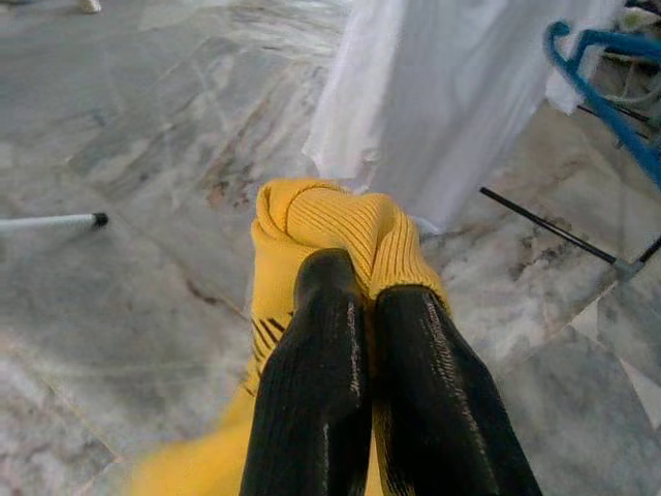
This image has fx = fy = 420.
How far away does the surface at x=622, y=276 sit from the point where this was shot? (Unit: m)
About 1.057 m
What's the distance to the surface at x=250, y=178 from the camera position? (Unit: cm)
About 105.1 cm
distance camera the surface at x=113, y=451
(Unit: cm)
About 67.7 cm
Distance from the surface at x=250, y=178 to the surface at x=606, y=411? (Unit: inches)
About 37.0 in
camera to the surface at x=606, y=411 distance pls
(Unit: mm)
About 852 mm
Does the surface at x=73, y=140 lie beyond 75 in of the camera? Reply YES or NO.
NO
